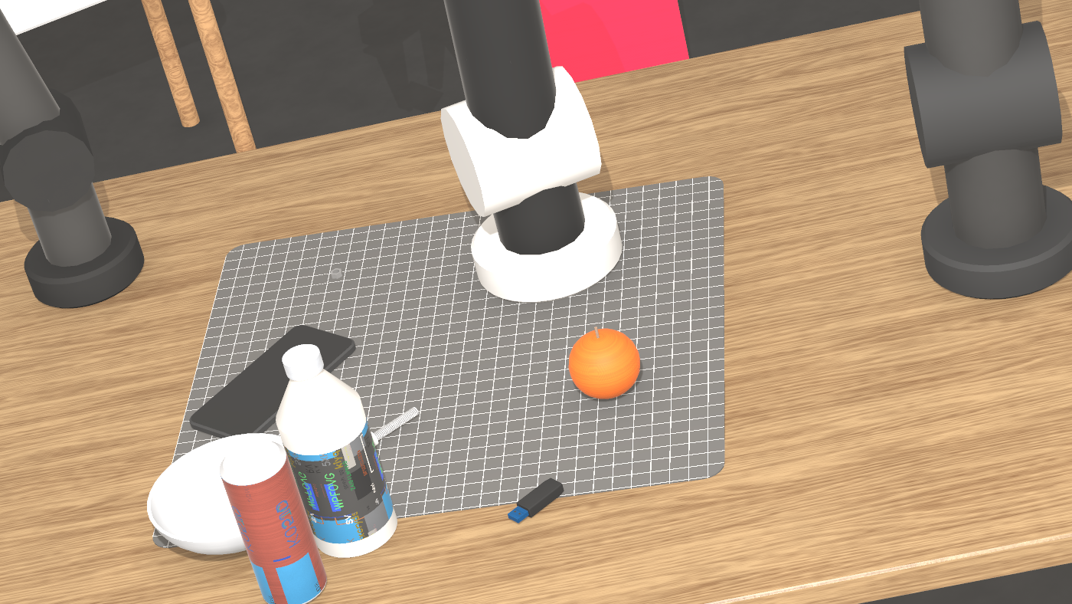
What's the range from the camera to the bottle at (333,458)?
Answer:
about 2.12 metres
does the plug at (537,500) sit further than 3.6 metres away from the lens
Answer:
no
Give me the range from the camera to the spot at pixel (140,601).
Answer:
about 2.19 metres
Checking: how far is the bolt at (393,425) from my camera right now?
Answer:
about 2.29 metres
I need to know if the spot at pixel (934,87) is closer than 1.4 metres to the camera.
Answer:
no
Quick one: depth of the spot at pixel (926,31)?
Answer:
about 2.20 metres
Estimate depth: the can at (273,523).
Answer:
about 2.09 metres
